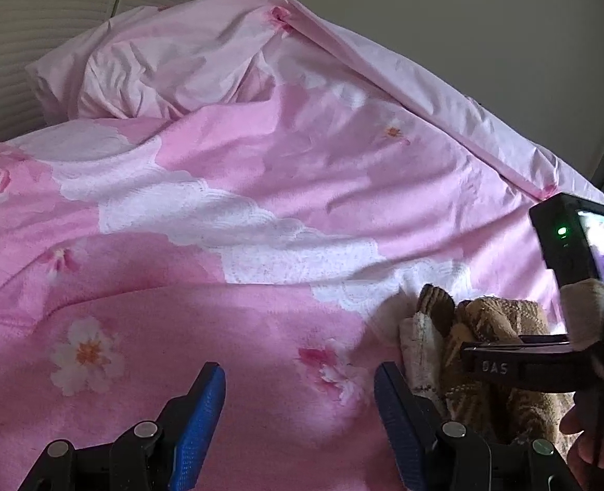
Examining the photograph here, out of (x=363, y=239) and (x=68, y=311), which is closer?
(x=68, y=311)

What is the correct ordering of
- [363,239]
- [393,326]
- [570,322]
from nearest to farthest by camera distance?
1. [570,322]
2. [393,326]
3. [363,239]

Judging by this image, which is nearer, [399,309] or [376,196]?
[399,309]

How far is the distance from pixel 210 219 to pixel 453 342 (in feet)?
0.86

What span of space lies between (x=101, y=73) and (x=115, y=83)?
1.25 inches

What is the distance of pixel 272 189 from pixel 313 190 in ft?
0.18

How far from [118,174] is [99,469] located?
32.4 centimetres

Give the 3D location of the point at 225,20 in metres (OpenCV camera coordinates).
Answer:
(-0.122, -0.378, 0.427)

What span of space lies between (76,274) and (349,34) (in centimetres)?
53.5

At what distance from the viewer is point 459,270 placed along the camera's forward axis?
0.36 m

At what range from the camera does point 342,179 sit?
1.429ft

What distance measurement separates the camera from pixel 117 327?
0.19 metres

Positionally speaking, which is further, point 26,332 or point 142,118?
point 142,118

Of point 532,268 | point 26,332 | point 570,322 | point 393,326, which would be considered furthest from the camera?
point 532,268

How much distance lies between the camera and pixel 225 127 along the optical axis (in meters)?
0.43

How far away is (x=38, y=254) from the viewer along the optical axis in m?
0.21

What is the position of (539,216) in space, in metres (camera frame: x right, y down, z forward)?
(0.130, -0.020, 0.141)

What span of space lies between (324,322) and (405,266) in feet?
0.41

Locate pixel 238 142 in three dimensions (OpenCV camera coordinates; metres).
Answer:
(-0.091, -0.152, 0.447)

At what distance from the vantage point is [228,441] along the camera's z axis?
157 millimetres

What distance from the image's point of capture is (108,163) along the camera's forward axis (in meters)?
0.30

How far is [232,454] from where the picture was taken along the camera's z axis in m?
0.15

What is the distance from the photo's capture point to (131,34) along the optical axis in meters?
0.37
